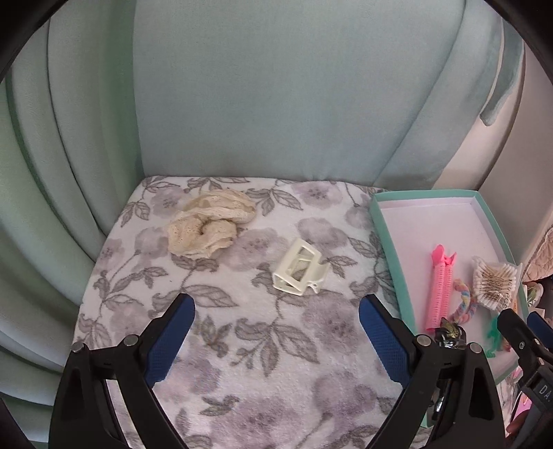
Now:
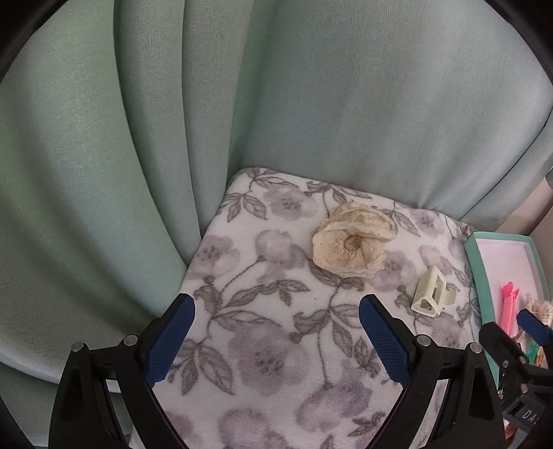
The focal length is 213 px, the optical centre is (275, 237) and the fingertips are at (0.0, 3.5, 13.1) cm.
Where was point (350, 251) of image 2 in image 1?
[199, 235]
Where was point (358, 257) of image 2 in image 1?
[200, 239]
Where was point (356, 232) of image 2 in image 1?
[206, 217]
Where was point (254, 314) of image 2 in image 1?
[127, 297]
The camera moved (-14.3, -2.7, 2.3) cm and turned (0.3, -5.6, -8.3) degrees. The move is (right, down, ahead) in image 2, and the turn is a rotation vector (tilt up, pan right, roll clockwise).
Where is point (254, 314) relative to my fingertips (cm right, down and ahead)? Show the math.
In image 1: (127, 297)
Lens distortion: too large to triangulate
Depth ~ 19.2 cm
Right of the camera ~ -1.9 cm
Down from the camera ~ 7.3 cm
From the fingertips = (right, down, depth) - fingertips = (-1.9, 7.3, 19.2) - (0.0, 3.5, 13.1) = (-1.9, 3.8, 6.1) cm
Would the fingertips close on that exact spot? no
